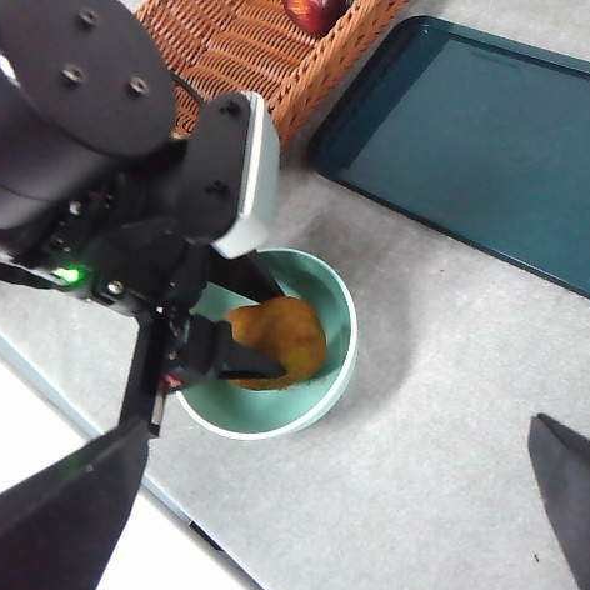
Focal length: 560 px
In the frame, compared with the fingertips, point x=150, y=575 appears lower.
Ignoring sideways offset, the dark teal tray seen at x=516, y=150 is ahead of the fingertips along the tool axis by 306 millimeters.
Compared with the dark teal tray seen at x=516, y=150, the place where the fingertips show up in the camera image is lower.
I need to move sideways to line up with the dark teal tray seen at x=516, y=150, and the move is 126 millimeters to the right.
